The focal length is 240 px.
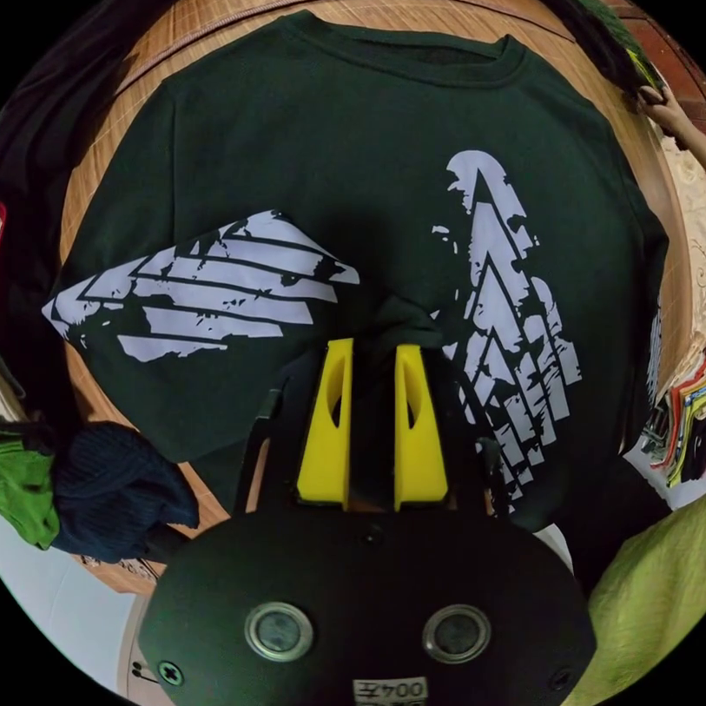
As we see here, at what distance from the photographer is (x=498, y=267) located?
18.3cm

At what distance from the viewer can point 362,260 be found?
17.7 centimetres

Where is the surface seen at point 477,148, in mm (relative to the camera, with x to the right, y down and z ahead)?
(104, -176, 147)

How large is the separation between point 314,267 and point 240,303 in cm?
6.1

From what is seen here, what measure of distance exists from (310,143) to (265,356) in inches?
6.73

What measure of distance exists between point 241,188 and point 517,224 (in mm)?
236

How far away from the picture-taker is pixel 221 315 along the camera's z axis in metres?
0.170

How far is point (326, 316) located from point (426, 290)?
0.272 feet

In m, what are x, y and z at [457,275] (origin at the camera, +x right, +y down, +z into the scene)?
(0.086, -0.065, 0.185)

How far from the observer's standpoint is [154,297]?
0.147 meters

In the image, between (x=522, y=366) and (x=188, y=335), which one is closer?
(x=188, y=335)

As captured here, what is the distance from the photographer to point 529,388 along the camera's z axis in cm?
22.6

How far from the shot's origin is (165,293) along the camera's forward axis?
0.495ft

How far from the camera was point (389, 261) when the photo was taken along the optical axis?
178 mm

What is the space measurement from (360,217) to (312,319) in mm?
85

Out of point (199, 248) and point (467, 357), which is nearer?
point (199, 248)

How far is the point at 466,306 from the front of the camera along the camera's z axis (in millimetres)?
195

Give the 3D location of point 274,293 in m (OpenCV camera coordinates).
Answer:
(-0.057, -0.043, 0.169)

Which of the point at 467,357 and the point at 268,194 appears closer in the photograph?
the point at 268,194

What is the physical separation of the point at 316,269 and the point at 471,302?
5.27 inches

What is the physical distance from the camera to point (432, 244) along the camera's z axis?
176mm
